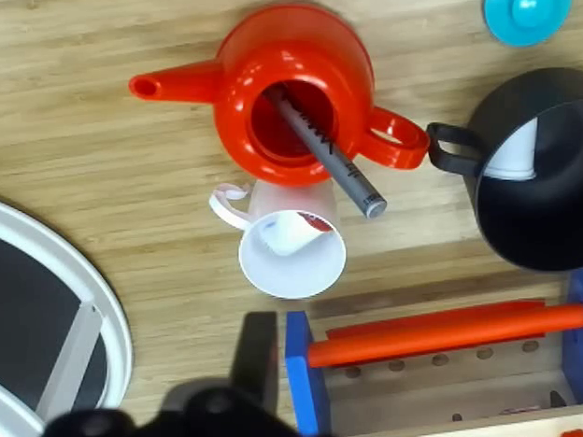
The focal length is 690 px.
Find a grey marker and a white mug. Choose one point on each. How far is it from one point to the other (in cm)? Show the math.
Grey marker: at (346, 174), depth ≈ 39.5 cm
White mug: at (291, 251), depth ≈ 50.1 cm
Gap in the image plane ≈ 5.9 cm
Depth gap = 50.1 - 39.5 = 10.6 cm
Distance = √(gap in the image plane² + depth gap²) = √(5.9² + 10.6²) = 12.1 cm
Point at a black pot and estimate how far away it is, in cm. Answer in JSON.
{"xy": [561, 218], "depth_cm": 51.4}
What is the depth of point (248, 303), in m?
0.605
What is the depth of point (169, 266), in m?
0.578
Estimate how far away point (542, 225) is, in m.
0.513
